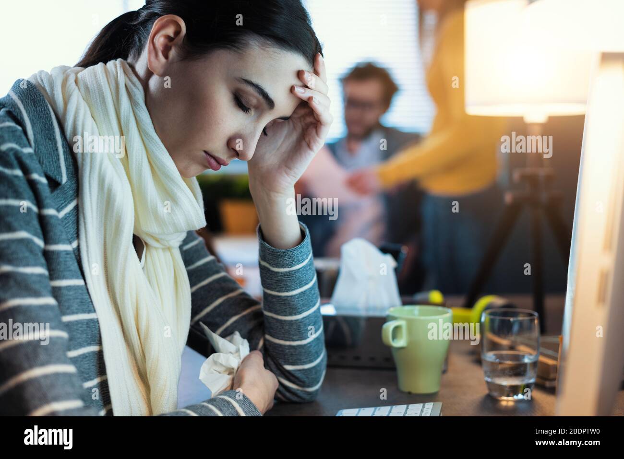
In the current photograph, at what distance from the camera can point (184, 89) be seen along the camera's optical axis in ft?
2.63

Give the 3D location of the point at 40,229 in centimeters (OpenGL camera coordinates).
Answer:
(-29, 0, -63)

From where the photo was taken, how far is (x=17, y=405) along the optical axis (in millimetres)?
544

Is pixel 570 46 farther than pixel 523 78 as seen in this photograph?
No

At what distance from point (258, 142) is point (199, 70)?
7.3 inches

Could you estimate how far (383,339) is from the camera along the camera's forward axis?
2.86ft

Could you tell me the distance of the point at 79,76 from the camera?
78 cm

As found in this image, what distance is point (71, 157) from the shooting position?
708 mm

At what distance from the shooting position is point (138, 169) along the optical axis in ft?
2.57

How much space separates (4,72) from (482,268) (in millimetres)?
1532

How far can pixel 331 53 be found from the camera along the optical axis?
279 cm

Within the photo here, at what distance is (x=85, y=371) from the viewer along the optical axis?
694mm

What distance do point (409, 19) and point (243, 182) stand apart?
4.45 ft

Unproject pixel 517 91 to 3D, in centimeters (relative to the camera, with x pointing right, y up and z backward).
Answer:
(48, 32, -140)

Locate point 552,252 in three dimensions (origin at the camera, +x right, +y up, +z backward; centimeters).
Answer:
(128, -12, -319)

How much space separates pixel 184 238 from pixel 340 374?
0.33 meters

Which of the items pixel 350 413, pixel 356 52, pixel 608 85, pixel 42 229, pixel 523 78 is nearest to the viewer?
pixel 608 85

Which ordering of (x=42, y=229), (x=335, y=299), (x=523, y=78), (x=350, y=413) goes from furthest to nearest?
(x=523, y=78) > (x=335, y=299) > (x=350, y=413) > (x=42, y=229)

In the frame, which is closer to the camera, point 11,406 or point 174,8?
point 11,406

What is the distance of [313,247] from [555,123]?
1.43 metres

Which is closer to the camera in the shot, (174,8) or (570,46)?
(570,46)

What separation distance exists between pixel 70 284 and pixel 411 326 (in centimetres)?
47

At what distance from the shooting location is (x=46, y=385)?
1.79 ft
